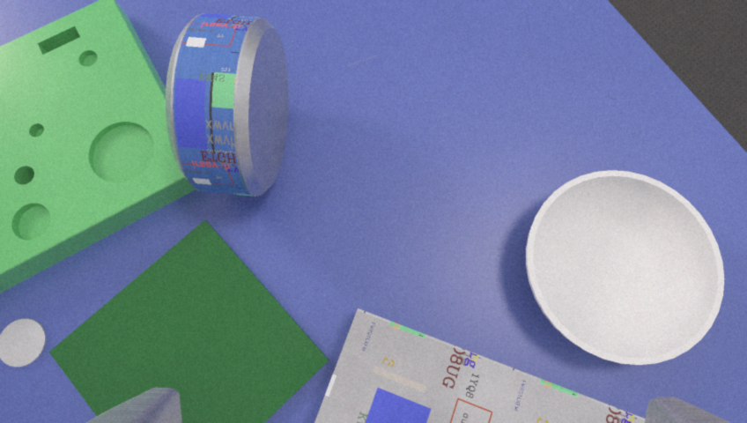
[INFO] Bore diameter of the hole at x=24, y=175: 1.0 centimeters
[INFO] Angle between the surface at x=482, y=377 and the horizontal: 0 degrees
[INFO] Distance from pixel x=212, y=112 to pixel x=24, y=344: 16.7 centimeters
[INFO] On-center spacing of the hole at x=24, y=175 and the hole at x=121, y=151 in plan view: 5.1 centimeters
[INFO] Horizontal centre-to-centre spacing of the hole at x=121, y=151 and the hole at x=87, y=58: 6.2 centimeters
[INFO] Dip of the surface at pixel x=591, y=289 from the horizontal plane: 0 degrees
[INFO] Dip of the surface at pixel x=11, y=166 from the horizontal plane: 0 degrees
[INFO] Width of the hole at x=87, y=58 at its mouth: 1.0 centimeters
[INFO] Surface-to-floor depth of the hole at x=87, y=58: 0.4 centimeters
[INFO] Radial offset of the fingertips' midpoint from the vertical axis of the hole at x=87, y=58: 23.9 centimeters
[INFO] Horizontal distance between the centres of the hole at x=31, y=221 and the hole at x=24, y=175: 2.6 centimeters
